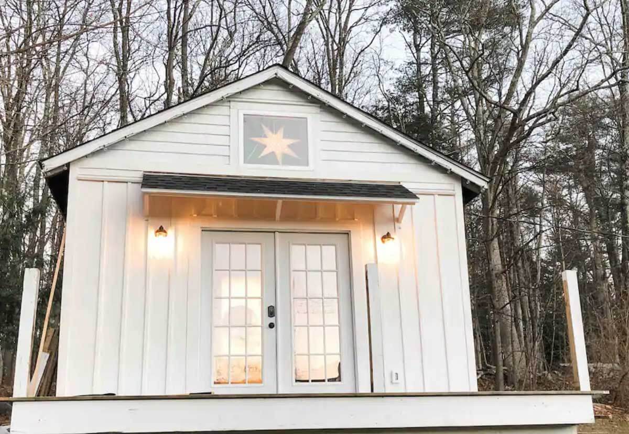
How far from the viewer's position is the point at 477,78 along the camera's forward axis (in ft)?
43.4

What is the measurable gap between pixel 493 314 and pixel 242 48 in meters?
10.4

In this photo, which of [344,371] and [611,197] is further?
[611,197]

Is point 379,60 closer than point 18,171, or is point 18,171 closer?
point 18,171

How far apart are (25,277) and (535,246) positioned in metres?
16.4

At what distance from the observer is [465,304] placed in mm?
6621

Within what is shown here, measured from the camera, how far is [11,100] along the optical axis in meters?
9.27

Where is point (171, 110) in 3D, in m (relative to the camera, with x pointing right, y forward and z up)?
(-1.55, 6.53, 1.15)

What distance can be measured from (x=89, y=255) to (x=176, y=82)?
12.3m

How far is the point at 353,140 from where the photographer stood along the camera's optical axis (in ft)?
22.8

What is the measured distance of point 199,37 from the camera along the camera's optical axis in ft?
58.8

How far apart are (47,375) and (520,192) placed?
14414 mm

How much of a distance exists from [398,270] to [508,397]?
211cm

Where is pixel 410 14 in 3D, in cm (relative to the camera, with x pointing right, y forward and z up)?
(255, 1609, 541)

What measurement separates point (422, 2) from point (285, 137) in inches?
294

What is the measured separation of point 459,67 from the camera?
49.2 ft

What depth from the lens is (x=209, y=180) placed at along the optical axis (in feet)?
20.4

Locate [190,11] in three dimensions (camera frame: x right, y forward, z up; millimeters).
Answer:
(-3496, 17016, 5810)

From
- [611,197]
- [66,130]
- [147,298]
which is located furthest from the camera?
[611,197]

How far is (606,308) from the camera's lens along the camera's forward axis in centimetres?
1395

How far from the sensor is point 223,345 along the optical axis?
631 cm

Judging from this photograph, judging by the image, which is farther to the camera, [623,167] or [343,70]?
[343,70]

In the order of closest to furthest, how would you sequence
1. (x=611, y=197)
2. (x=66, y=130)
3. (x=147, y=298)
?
(x=147, y=298)
(x=66, y=130)
(x=611, y=197)
